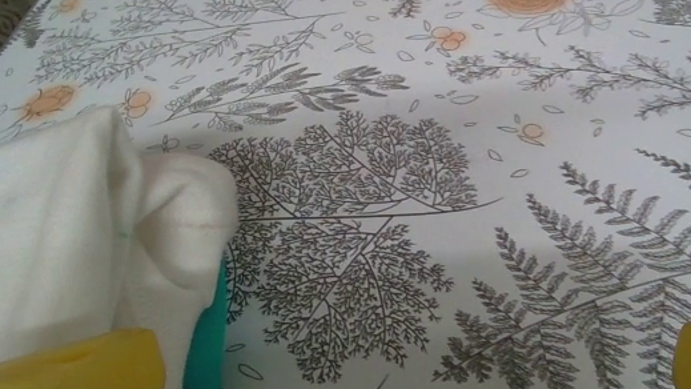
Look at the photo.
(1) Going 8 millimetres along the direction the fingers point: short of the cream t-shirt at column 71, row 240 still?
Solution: Yes.
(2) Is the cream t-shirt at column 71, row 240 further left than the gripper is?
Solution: Yes.
